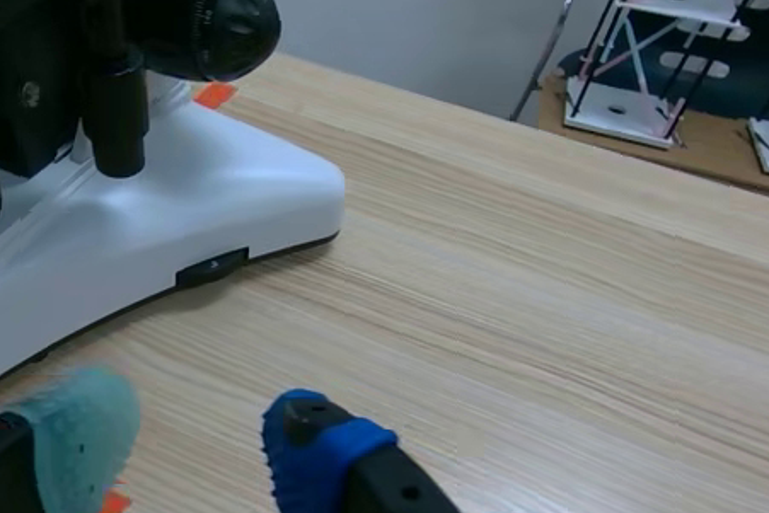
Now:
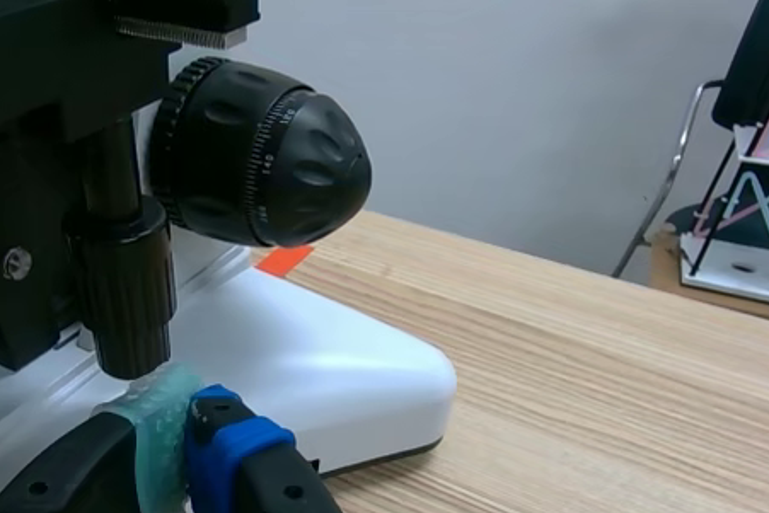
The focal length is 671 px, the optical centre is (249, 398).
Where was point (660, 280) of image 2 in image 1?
[545, 121]
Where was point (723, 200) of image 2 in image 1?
[602, 44]
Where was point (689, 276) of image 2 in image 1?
[570, 118]
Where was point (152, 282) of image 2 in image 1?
[134, 104]
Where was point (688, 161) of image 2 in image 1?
[576, 5]
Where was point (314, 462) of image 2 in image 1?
[244, 249]
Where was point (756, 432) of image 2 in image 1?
[563, 225]
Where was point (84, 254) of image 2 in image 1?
[88, 84]
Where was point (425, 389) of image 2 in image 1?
[324, 193]
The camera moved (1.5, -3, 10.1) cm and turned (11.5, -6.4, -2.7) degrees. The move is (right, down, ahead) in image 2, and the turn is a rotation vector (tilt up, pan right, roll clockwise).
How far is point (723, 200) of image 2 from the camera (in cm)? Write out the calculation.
Same point in image 1: (602, 44)
Lens distortion: too large to triangulate
Depth: about 79.8 cm
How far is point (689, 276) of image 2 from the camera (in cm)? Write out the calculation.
Same point in image 1: (570, 118)
Lens distortion: too large to triangulate
Depth: about 84.9 cm
